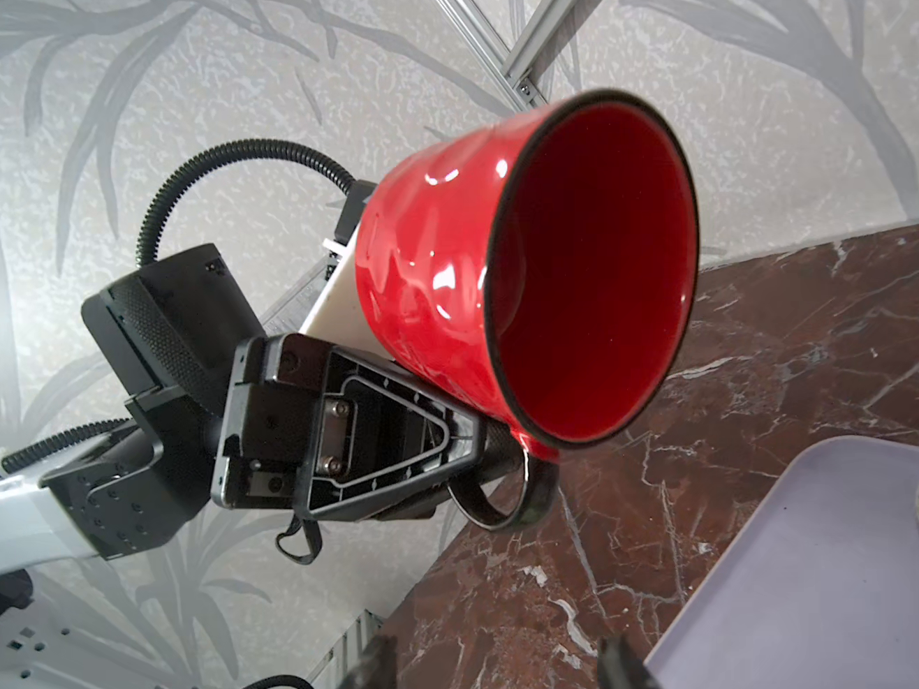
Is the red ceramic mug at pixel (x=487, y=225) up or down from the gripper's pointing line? You'd move up.
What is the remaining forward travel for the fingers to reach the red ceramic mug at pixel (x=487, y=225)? Estimated 1.8 in.
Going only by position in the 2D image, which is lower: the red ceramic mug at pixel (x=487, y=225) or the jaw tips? The jaw tips are lower in the 2D image.
